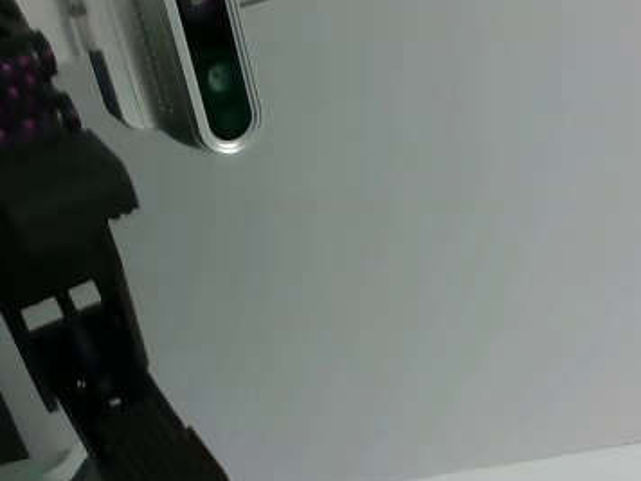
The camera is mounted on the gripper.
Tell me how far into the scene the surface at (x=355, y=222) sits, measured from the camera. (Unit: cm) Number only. 75.2
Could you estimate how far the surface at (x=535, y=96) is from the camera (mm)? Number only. 708
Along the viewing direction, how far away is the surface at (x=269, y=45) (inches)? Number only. 27.8
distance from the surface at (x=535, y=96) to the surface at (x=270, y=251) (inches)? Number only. 8.1
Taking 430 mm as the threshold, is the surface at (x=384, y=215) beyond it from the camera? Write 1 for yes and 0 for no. 1
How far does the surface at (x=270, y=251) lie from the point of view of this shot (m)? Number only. 0.766
